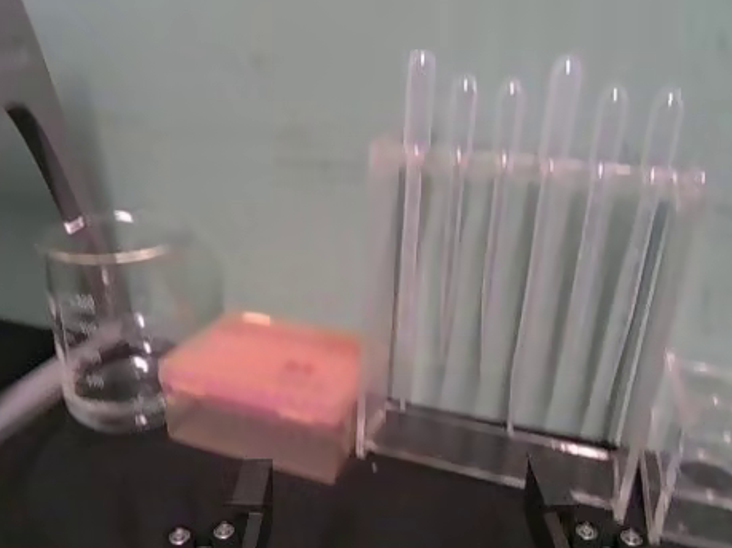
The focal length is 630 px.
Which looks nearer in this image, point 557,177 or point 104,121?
point 557,177

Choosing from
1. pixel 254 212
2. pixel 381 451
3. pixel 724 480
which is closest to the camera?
pixel 724 480

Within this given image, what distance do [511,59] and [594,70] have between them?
0.044 meters

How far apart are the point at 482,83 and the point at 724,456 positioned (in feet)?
0.807

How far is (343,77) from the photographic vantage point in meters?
0.376

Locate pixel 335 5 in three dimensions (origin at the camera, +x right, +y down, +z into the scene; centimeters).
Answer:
(-1.8, -15.5, 36.3)

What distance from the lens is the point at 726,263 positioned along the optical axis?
345 millimetres

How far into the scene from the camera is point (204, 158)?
0.425 m

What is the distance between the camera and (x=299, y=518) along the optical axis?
32.9 centimetres

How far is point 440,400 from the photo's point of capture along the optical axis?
0.428m

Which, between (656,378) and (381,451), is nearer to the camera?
(656,378)

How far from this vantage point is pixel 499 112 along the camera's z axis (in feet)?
1.152

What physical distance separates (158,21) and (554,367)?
1.098 feet

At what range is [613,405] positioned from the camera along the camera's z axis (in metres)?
0.393

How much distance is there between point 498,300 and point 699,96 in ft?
0.515

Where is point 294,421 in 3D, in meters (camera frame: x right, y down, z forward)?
(-0.040, 0.082, 0.349)

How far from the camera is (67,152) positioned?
0.401 m

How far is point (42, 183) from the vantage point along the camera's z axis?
18.63 inches

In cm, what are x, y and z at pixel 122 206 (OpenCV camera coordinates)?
(-17.9, -5.0, 46.0)

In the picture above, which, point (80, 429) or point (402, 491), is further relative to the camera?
point (80, 429)

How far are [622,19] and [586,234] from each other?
0.375 feet

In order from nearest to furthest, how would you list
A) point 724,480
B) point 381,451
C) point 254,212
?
1. point 724,480
2. point 381,451
3. point 254,212

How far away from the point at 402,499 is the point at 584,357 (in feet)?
0.465
